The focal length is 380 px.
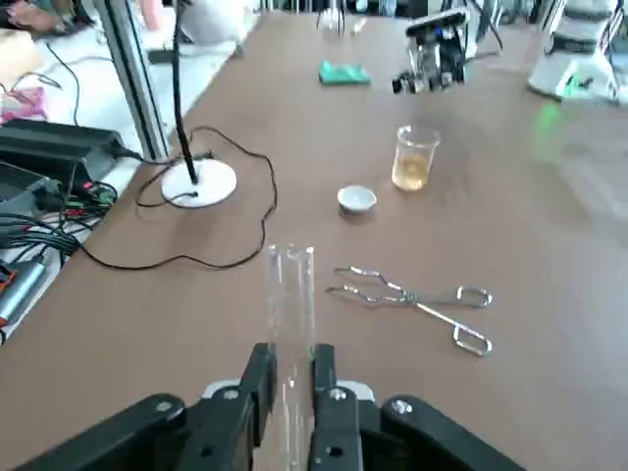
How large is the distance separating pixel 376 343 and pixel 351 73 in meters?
0.914

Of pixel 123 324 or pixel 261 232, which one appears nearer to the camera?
pixel 123 324

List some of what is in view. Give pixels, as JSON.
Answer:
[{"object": "clear test tube", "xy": [292, 305]}]

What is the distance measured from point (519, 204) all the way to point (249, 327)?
547mm

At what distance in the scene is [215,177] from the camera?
72.2cm

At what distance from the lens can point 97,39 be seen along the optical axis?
53.41 inches

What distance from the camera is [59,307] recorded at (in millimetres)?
517

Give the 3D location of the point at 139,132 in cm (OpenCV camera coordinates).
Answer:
(-34.9, -21.4, 75.0)

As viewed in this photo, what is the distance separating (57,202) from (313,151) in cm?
49.2

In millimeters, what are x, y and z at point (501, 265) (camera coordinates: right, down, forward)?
(294, 39, 598)

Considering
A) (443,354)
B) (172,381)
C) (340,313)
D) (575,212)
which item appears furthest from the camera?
(575,212)

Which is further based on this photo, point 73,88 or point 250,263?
point 73,88

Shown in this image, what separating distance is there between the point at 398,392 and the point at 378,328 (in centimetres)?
8.9

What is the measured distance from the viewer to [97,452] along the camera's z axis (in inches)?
3.36

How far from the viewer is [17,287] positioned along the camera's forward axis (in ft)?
1.731

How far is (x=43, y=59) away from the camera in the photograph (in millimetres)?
1196

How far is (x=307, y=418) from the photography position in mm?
145

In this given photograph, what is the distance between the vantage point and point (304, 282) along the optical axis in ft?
0.461
